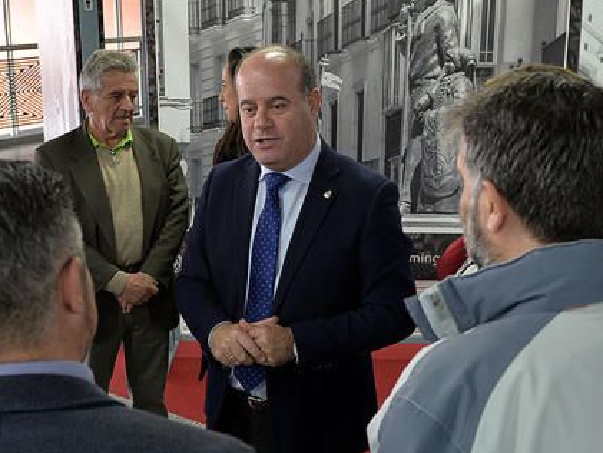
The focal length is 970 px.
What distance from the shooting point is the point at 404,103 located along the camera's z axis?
5.17 meters

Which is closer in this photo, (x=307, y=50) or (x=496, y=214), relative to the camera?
(x=496, y=214)

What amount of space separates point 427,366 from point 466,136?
348 millimetres

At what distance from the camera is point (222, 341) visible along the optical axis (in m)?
2.68

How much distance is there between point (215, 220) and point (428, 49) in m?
2.49

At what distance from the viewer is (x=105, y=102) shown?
3.83m

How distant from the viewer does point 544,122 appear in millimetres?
1380

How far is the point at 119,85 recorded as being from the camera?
3.84 meters

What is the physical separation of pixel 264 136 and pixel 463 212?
53.8 inches

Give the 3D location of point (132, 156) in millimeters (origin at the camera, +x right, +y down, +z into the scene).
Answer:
(-692, -282, 3981)

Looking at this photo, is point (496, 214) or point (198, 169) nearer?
point (496, 214)

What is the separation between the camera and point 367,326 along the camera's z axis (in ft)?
8.79

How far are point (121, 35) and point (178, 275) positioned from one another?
54.4 ft

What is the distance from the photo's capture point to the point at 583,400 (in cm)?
131

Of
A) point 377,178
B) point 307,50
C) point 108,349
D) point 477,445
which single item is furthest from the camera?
point 307,50

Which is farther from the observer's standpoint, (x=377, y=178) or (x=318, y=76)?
(x=318, y=76)

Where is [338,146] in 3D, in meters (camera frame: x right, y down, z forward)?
(0.20, -0.42, 5.26)

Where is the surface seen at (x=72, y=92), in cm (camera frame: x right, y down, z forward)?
(-128, -74, 543)

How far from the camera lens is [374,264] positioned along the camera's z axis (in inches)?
109

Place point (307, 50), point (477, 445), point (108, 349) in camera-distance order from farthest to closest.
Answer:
point (307, 50), point (108, 349), point (477, 445)

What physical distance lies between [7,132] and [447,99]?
10763 mm

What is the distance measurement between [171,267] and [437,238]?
1858 millimetres

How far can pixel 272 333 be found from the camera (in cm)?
262
